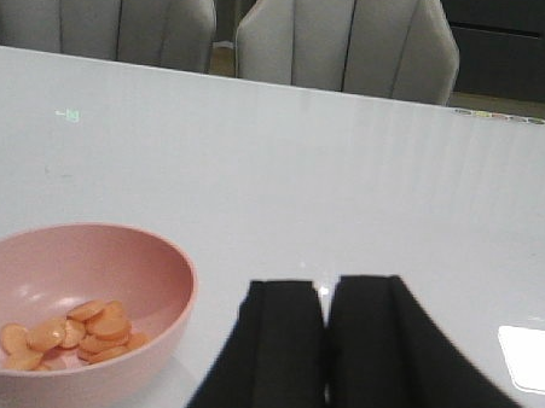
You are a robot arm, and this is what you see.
what is distance of the point at x=238, y=122 to the camera
(Unit: inches) 29.9
What's the distance from my viewpoint to the point at x=38, y=391 in inches? 11.3
What's the depth to the point at x=498, y=384 in inches? 15.2
what depth is the point at x=285, y=312 at
(Unit: inches) 3.9
Distance of the point at x=311, y=309 from the lens in inches? 3.9
Depth reading at the point at x=29, y=97 in inches? 30.1
For the log: distance between the point at x=29, y=97 and the point at x=38, y=391 in inches? 22.1
